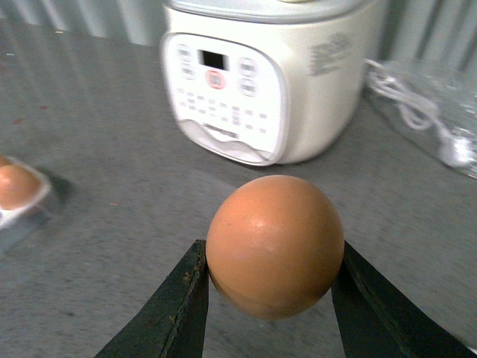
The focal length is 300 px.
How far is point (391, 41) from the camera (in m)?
0.43
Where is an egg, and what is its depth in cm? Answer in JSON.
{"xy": [276, 242], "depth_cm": 7.5}
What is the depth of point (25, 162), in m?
0.40
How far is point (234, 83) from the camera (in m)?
0.27
